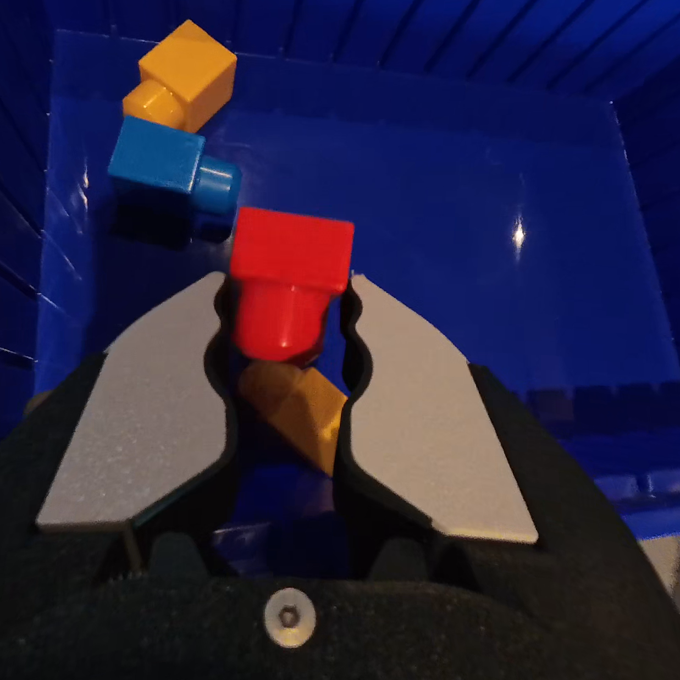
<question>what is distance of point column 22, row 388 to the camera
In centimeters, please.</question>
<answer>17.2 centimeters</answer>
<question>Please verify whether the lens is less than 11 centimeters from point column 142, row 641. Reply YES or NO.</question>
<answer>YES</answer>
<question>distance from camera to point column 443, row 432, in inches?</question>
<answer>3.3 inches</answer>
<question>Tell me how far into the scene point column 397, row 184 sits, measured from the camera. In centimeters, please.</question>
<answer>27.0 centimeters</answer>
